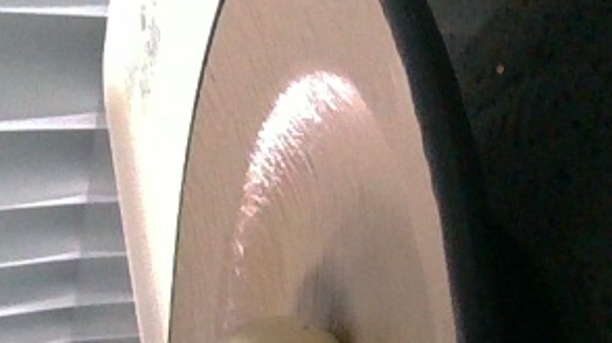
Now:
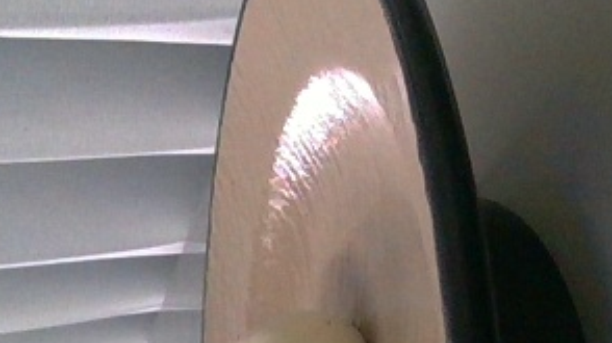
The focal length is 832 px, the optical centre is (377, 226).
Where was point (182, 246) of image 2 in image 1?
[95, 113]
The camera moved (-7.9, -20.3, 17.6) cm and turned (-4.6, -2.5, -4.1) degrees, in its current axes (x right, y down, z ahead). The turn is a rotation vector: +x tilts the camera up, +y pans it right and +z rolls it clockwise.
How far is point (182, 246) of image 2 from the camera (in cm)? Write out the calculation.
Match in image 1: (95, 113)
Lens distortion: small
Without the rotation = (95, 113) rotated by (4.6, 2.5, 4.1) degrees = (142, 27)
Parallax in y = 27 - 246 = -219 px
Pixels from centre = 27 - 226 = -199 px
Depth = (focal length * move down - pixels from centre * move ahead) / parallax = (832 * (-20.3) - (-199) * 17.6) / (-219) = (-16889.6 - (-3502.4)) / (-219) = -13387.2 / (-219) = 61.1 cm
